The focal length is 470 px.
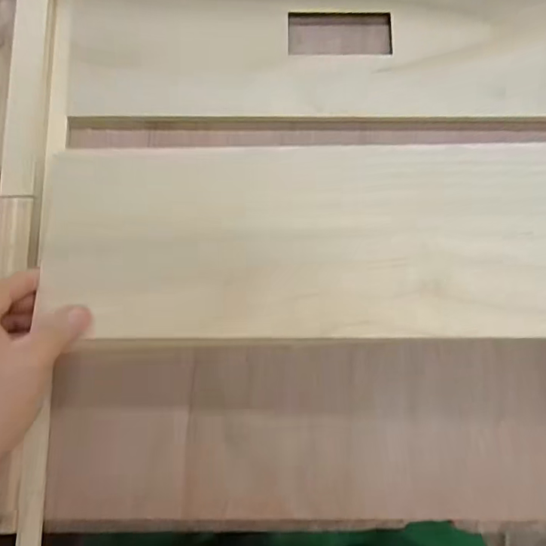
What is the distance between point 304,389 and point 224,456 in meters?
0.08

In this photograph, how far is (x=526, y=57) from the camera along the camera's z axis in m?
0.42

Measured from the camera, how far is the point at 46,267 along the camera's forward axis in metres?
0.34

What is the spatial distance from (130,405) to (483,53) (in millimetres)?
412

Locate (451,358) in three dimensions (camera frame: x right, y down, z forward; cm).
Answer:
(13.9, 6.7, 36.4)

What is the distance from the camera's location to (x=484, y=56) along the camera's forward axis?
0.42 meters

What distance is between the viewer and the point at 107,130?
39.9 cm

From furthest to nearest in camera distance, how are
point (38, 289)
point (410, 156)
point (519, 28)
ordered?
point (519, 28) → point (410, 156) → point (38, 289)

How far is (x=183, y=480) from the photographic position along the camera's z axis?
1.115ft

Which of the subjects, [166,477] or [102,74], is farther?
[102,74]

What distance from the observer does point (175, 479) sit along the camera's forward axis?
13.37 inches

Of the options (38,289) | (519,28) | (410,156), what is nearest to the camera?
(38,289)

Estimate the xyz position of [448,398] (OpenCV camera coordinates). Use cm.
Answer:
(13.5, 9.7, 36.0)

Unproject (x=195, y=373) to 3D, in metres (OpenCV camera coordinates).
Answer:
(-0.060, 0.078, 0.360)

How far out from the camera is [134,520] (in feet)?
1.10

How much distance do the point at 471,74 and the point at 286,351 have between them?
0.928ft

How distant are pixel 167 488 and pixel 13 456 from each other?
11.4cm

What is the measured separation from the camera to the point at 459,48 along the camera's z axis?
0.42m

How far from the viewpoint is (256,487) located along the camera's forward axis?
33.9cm

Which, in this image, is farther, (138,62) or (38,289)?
(138,62)

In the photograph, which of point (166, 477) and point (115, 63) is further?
point (115, 63)

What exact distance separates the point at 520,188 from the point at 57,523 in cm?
42.5

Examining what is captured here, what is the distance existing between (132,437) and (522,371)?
0.995ft
